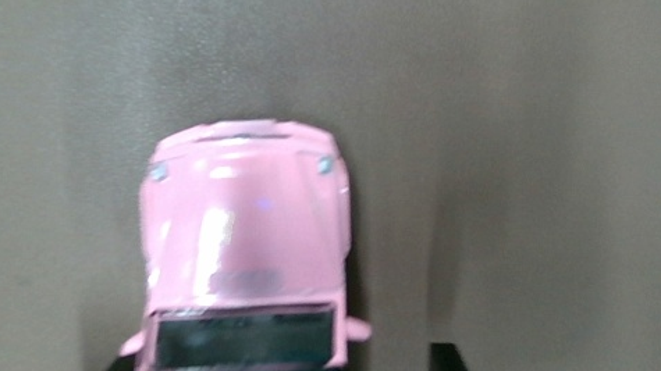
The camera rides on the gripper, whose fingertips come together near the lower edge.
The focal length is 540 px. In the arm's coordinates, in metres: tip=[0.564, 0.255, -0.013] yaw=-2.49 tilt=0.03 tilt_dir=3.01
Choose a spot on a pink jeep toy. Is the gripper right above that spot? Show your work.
Pink jeep toy: at (240, 345)
Spot straight below the gripper: (291, 359)
Gap right in the image: about -0.010 m
Gap up in the image: about 0.023 m
Image right, in the arm's axes = (cos(yaw), sin(yaw)) = (cos(-2.49), sin(-2.49)) = (-0.795, -0.606)
Image up, in the arm's axes = (-sin(yaw), cos(yaw)) = (0.606, -0.795)
Move = gap right * image right + gap up * image up = -0.010 * (-0.795, -0.606) + 0.023 * (0.606, -0.795) = (0.022, -0.012) m
Goal = tip + move = (0.564, 0.255) + (0.022, -0.012) = (0.586, 0.243) m
Distance to move = sqrt(0.022^2 + (-0.012)^2) = 0.025 m
Lined up (within 0.02 m)? 0.025 >= 0.02, so no
